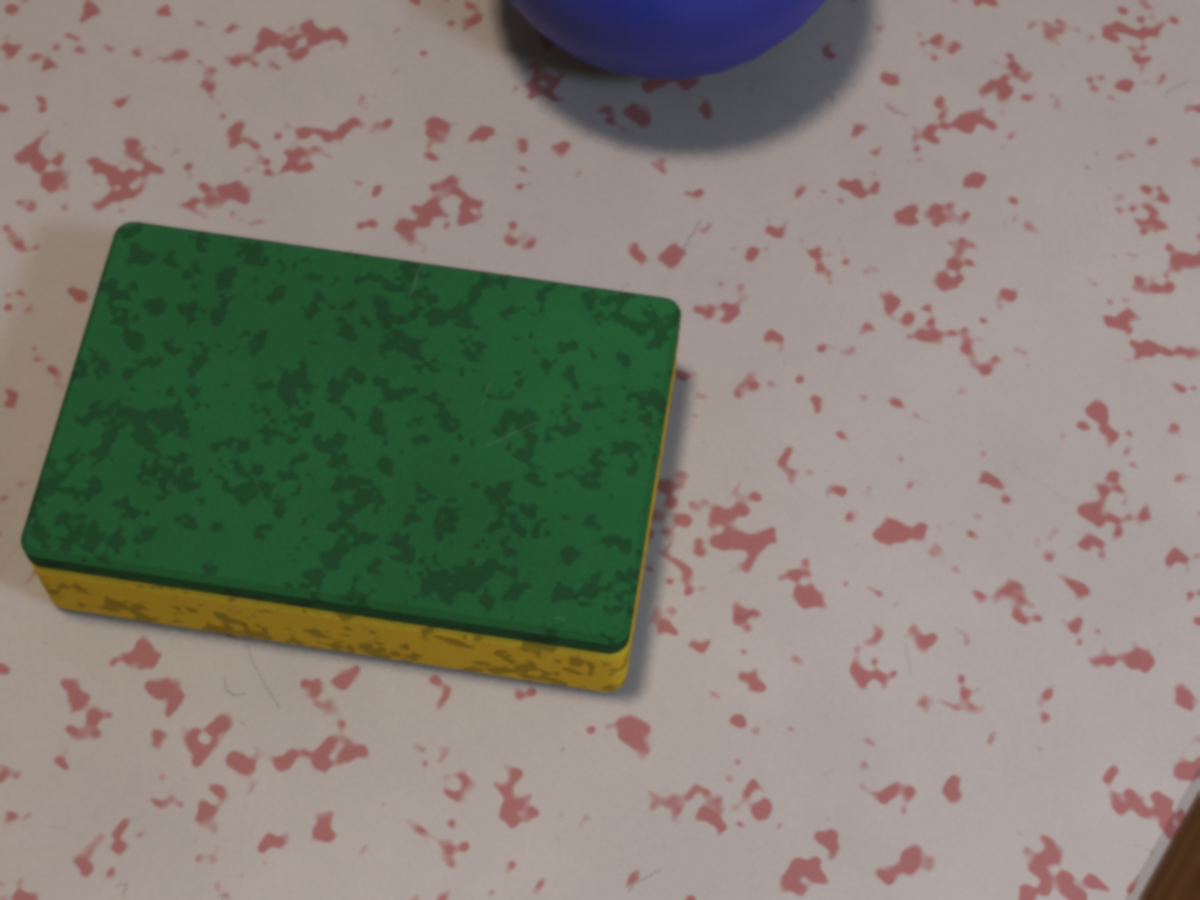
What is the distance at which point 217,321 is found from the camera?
35.5 centimetres

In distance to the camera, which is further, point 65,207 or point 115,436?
point 65,207

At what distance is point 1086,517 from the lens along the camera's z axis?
368 millimetres

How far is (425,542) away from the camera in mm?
338

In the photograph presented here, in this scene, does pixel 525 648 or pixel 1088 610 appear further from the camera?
pixel 1088 610

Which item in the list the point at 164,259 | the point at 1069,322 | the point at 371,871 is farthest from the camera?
the point at 1069,322

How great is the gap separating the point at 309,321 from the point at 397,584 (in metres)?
0.050

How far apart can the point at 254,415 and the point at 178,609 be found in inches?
1.34

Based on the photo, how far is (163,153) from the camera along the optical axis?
399mm

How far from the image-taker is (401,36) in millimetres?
412

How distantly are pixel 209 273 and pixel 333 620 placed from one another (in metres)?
0.064

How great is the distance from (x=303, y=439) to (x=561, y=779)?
6.9 centimetres

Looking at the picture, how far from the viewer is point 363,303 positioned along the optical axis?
1.172ft

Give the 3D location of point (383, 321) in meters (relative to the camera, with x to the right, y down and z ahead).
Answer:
(-0.036, -0.021, 0.356)

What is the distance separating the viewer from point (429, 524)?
0.339 meters

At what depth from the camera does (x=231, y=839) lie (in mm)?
340

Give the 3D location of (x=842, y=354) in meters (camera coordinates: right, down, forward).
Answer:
(0.043, -0.017, 0.382)

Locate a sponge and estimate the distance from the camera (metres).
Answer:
(359,455), 0.344 metres
